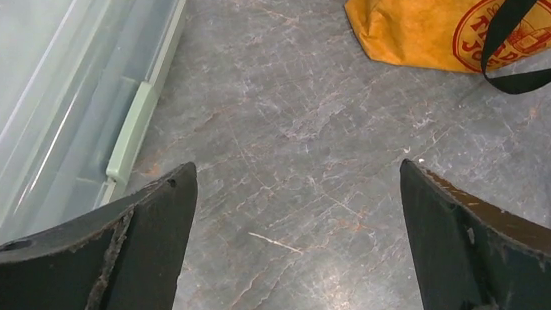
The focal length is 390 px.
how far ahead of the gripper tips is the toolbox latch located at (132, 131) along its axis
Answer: Estimated 13.0 centimetres.
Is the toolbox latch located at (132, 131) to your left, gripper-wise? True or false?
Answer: True
